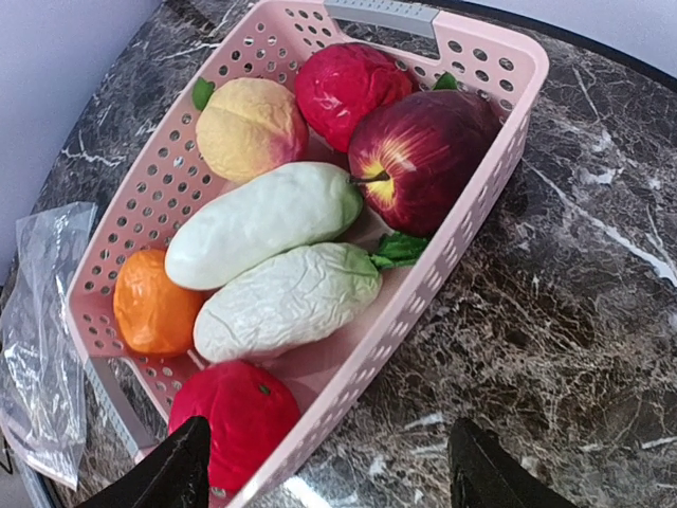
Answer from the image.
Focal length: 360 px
Suppose the image is mirrored so that its top and bottom trade places. Is the orange ball at pixel (154, 302) then on the left or right side?
=> Left.
Someone faces the lens and wants the dark maroon apple at pixel (423, 153). Starting from the orange ball at pixel (154, 302), which way should they reach, their left or right?
=> Left.
Were both items moved onto the same ray from the camera without changing their distances, which would be the occluded one, the dark maroon apple at pixel (423, 153) or the orange ball at pixel (154, 302)?
=> The orange ball.
